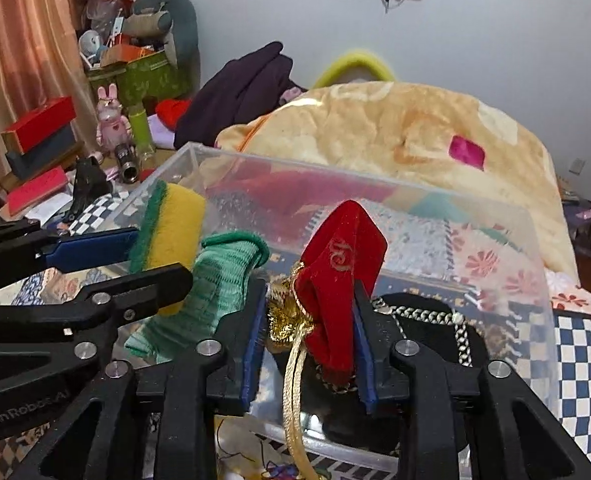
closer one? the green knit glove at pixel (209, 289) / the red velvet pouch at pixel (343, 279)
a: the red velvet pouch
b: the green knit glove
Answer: a: the red velvet pouch
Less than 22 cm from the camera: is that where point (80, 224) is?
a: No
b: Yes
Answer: a: No
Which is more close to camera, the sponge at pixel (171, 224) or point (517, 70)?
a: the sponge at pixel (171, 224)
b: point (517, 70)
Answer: a: the sponge at pixel (171, 224)
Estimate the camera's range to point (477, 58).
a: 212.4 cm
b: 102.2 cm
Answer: b: 102.2 cm
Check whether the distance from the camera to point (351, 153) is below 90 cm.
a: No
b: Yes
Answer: b: Yes
